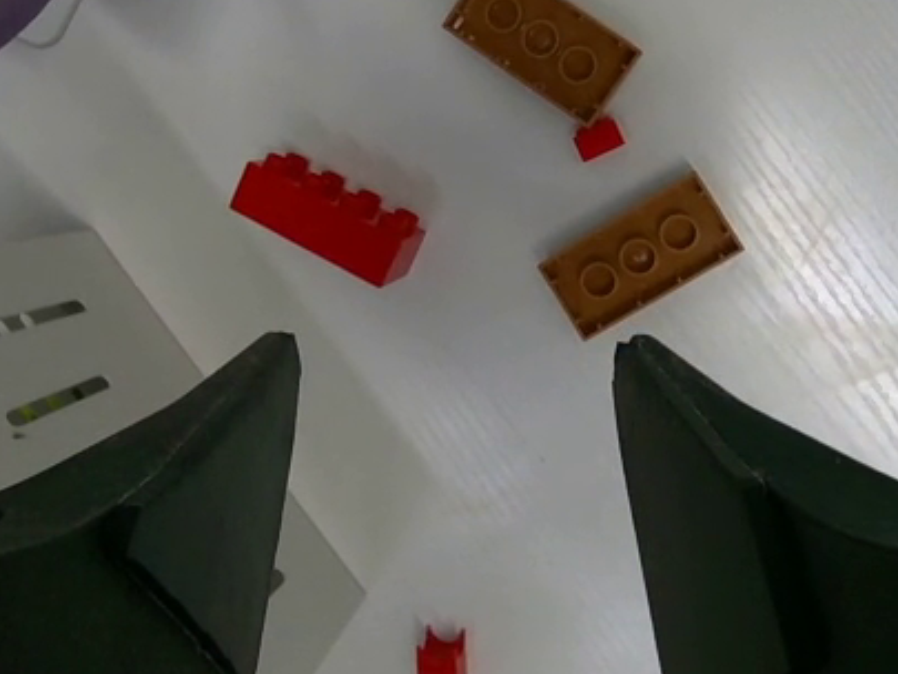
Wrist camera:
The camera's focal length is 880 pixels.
Horizontal alignment with the orange-brown hollow plastic brick @ (506,16) requires moving which way, left or right?
right

how much further forward from fingertips to the orange-brown hollow plastic brick @ (506,16)
I need it in m. Just the number.
0.175

